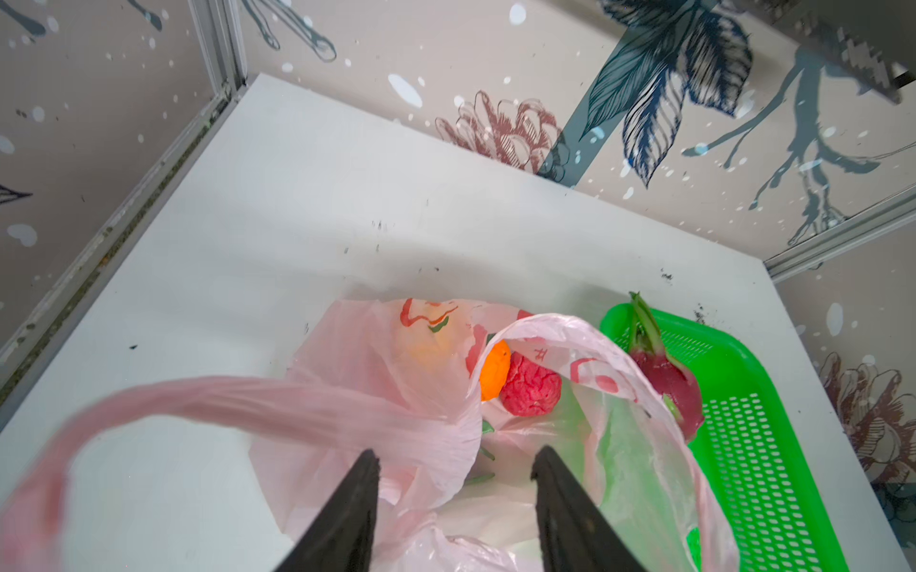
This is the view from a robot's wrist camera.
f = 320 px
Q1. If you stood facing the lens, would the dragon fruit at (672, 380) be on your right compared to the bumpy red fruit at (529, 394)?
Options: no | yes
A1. no

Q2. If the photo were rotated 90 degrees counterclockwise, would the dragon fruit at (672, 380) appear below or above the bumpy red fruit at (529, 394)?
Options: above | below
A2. above

